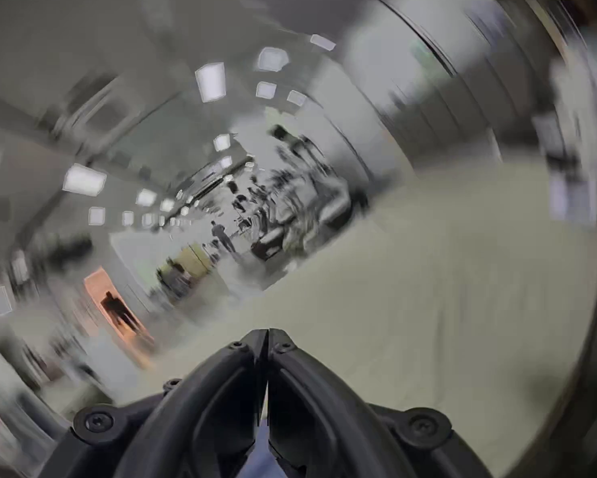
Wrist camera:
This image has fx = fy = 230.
1. Give an estimate of the distance between point column 362, row 326 and point column 284, row 307. In cm, please. Roughly is fine.
40 cm
2. Can you estimate how far point column 411, row 232 is from point column 346, row 300 in cm? Roughly is fine.
62 cm
3. What's the distance to point column 411, row 232 from the camera position in cm? Roughly is fine.
115 cm
4. depth of point column 395, row 256
In cm, please. Roughly is fine.
96 cm
5. What distance separates point column 395, row 256 from point column 410, row 253 in cm? Roughly is fine.
7 cm
6. Range to point column 311, row 314 in cm? Roughly is fine.
78 cm
7. Which is nearer in depth, point column 362, row 326 or point column 410, row 253?
point column 362, row 326
